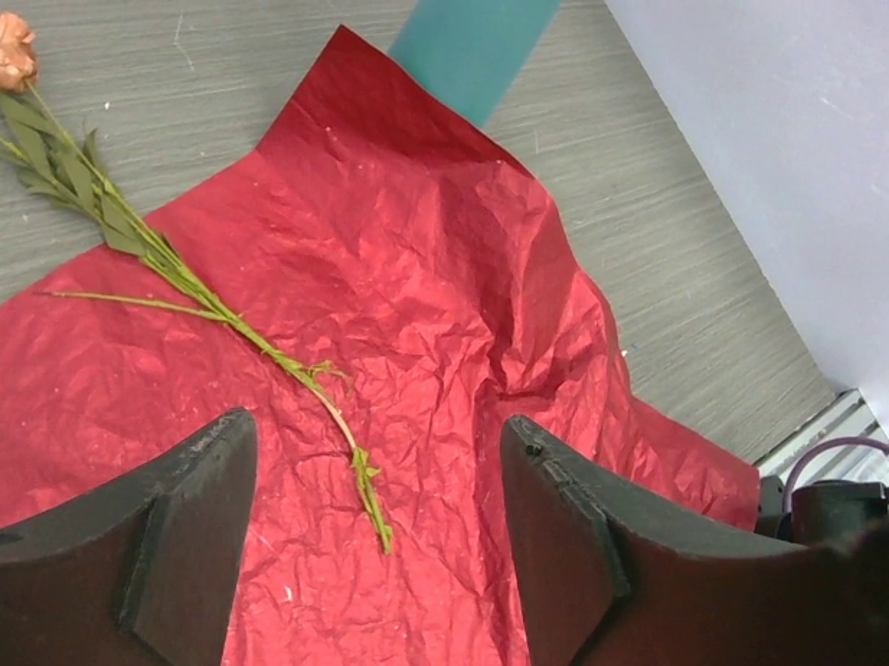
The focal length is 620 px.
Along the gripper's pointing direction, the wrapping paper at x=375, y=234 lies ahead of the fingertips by 30.3 cm.
